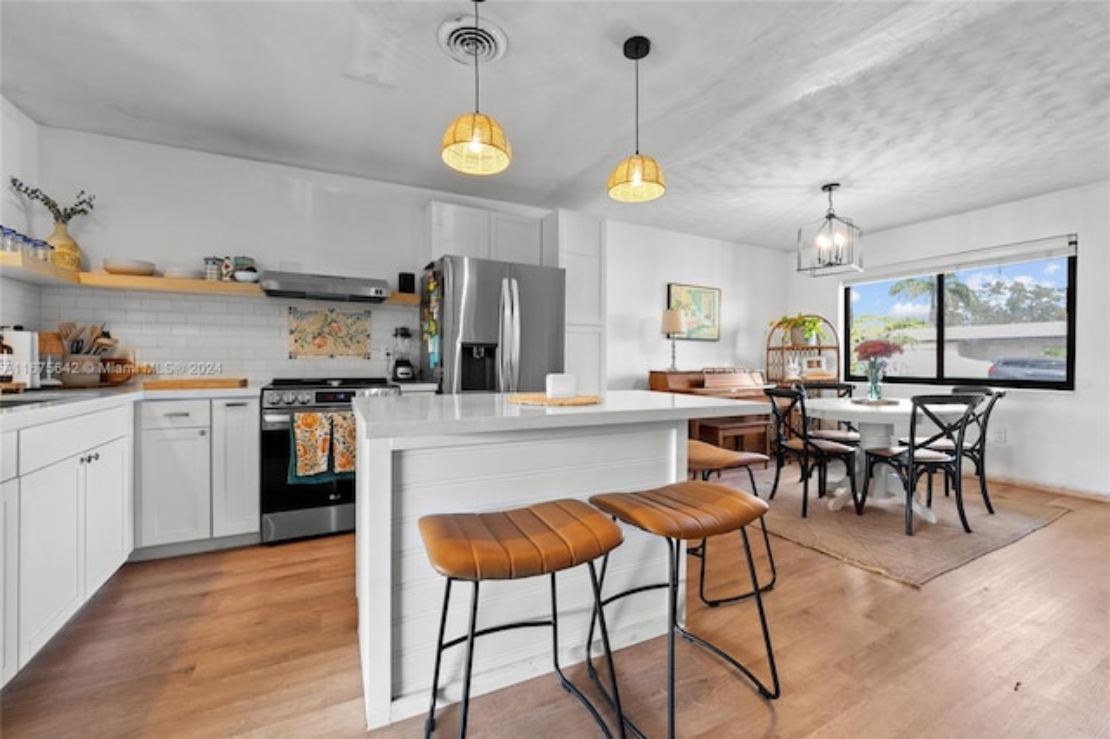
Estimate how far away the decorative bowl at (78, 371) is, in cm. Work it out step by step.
Edge pixels: (60, 371), (102, 371)
Physical size ≈ 22.1 cm
Size in pixels = 102 - 60 = 42 px
Focal length ≈ 490 px
Distance from the camera = focal length · physical size / size in pixels = 490 · 22.1 / 42 = 257.8 cm
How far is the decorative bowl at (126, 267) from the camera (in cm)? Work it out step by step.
Edge pixels: (102, 265), (156, 269)
Physical size ≈ 31.2 cm
Size in pixels = √((156 - 102)² + (269 - 265)²) = 54 px
Distance from the camera = focal length · physical size / size in pixels = 490 · 31.2 / 54 = 283.1 cm
